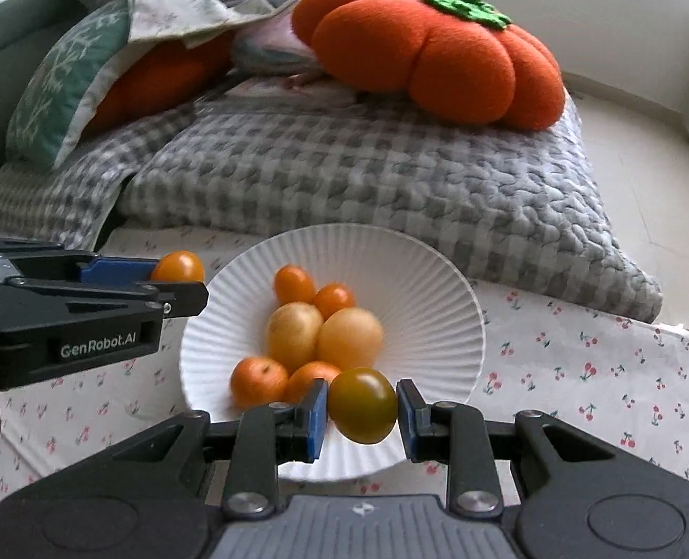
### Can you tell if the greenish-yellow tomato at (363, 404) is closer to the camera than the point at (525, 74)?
Yes.

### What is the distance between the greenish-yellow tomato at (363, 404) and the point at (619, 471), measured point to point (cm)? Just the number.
8.9

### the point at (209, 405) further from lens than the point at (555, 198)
No.

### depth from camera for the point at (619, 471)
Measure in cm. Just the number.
5.3

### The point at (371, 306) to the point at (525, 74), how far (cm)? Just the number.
31.0

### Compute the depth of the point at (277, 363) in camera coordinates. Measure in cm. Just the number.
25.2

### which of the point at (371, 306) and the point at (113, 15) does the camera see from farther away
point at (113, 15)

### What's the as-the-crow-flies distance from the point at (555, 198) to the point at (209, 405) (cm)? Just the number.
33.7

